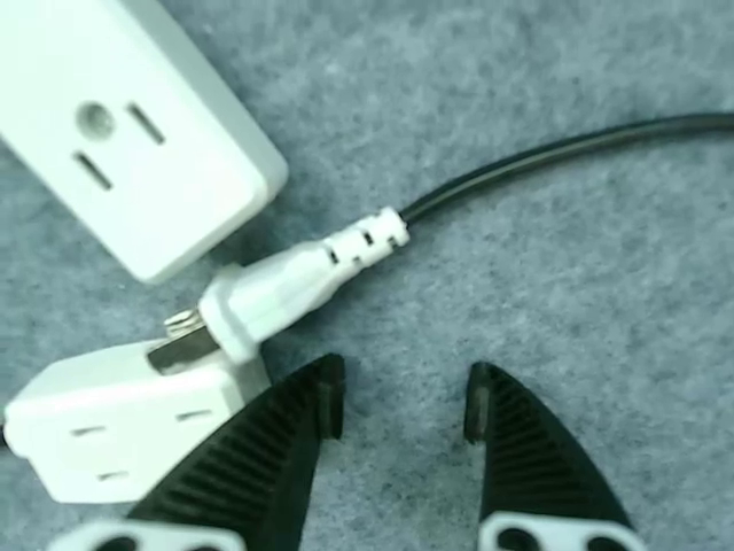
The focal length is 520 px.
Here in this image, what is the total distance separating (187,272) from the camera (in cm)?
10.8

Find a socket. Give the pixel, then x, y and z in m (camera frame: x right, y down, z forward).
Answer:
[116,431], at (-0.051, 0.030, 0.101)

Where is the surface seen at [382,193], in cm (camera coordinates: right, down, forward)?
(0.0, -1.6, 10.1)

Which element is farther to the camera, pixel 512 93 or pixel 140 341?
pixel 140 341

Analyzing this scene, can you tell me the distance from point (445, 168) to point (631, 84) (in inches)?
1.41

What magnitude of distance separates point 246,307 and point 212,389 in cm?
1.9

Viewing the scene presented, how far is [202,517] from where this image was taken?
7.7cm

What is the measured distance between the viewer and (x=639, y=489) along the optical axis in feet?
0.440

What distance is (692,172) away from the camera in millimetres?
100

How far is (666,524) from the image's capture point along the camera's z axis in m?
0.139

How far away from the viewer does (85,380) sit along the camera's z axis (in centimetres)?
10.3

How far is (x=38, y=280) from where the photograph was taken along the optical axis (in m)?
0.108

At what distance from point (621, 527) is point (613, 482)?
64 millimetres

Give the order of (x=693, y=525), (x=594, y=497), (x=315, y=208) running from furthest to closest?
(x=693, y=525), (x=315, y=208), (x=594, y=497)

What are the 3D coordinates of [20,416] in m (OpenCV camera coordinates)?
(-0.071, 0.028, 0.102)

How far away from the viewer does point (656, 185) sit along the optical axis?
0.101m

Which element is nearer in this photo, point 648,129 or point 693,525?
point 648,129

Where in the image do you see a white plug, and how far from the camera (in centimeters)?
[288, 285], 9.1 centimeters

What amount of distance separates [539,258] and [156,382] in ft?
0.260
